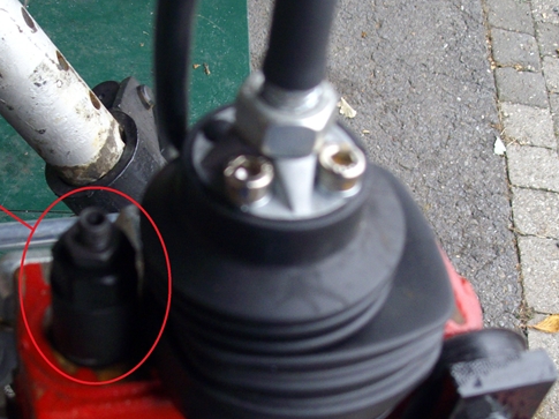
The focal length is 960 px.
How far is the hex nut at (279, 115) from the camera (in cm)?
24.4
